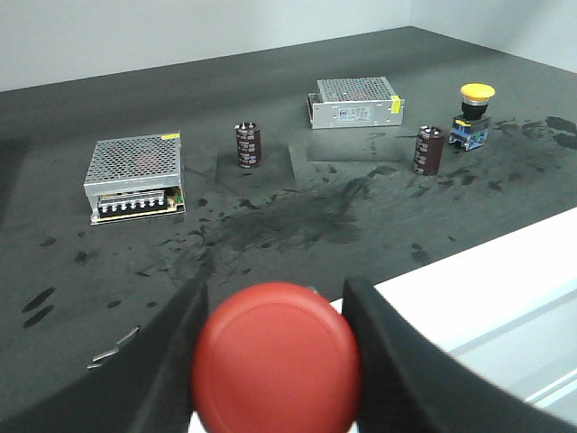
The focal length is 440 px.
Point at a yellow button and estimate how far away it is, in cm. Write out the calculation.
Location: (475, 90)
Edge pixels: (461, 92), (495, 92)
Size in the image = 495 − 461 = 34 px
Real size ≈ 3.9 cm
Distance = focal length × real size / size in the image = 440 × 3.9 / 34 = 50.5 cm
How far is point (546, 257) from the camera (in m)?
0.371
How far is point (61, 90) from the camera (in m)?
0.821
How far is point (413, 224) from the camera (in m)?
0.450
